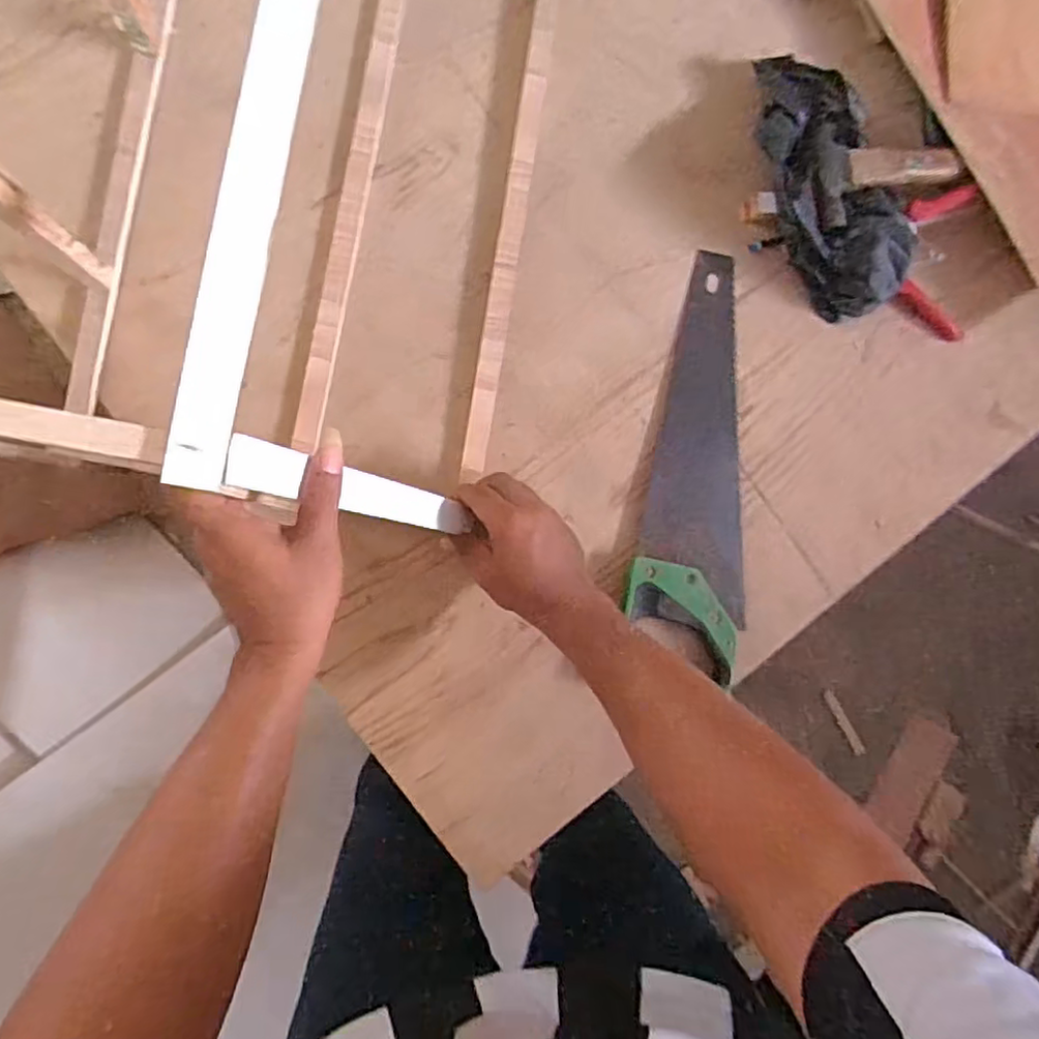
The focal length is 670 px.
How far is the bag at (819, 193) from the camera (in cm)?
62.4
